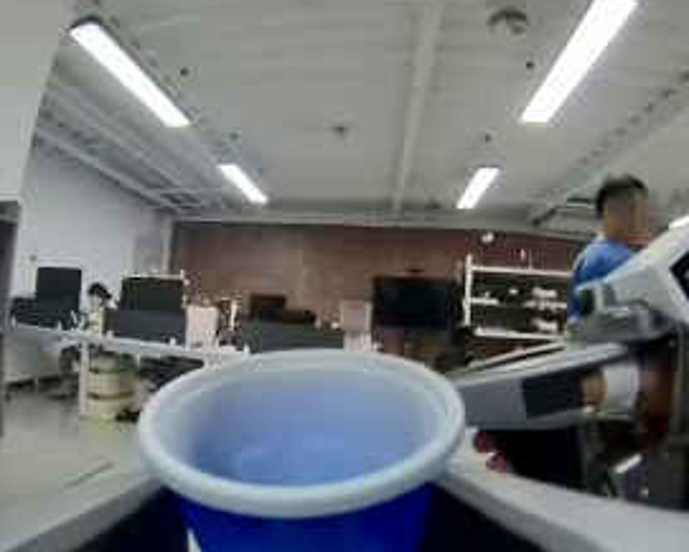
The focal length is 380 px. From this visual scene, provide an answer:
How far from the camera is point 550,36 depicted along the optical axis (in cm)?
216.0

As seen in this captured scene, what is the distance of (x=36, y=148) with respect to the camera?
3346 millimetres

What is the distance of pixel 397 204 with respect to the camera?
193.90 inches

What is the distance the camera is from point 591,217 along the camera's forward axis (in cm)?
496.5

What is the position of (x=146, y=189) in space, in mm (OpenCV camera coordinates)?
(-2599, -1176, 4614)

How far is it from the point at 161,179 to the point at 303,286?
234.5 centimetres

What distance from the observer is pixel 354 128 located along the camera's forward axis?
11.732 feet

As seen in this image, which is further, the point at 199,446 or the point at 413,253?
the point at 413,253

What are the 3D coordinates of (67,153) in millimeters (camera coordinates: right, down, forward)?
(-3259, -1508, 3779)

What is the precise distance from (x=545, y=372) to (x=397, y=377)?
0.352ft

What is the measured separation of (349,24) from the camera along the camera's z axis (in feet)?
7.237

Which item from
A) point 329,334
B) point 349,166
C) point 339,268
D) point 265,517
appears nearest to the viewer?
point 265,517

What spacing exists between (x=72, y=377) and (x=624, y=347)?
428.9 cm

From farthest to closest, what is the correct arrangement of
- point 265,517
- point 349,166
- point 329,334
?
point 349,166 > point 329,334 > point 265,517

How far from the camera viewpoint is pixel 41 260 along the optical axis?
352.4cm

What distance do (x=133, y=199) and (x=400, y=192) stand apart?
147.38 inches

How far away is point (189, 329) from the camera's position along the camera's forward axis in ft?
9.172

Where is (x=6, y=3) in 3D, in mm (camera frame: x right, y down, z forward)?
(-923, -798, 709)

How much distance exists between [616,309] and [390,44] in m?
2.708

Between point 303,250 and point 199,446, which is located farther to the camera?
point 303,250

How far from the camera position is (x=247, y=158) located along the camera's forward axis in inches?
169.72

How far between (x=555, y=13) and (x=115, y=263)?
213.26 inches

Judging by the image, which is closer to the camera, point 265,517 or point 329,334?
point 265,517
